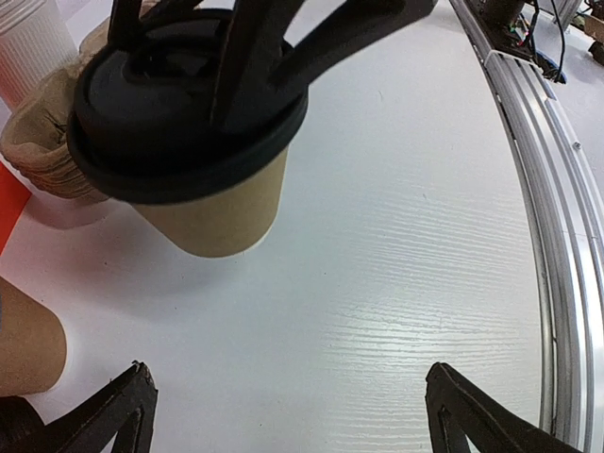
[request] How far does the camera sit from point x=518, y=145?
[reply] Depth: 0.284 m.
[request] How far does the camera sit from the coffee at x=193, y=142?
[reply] Depth: 0.078 m.
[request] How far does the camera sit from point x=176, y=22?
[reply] Depth: 0.108 m.
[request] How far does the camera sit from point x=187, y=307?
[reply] Depth: 0.204 m.
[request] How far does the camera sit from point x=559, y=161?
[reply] Depth: 0.261 m.
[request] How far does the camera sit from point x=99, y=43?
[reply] Depth: 0.232 m.
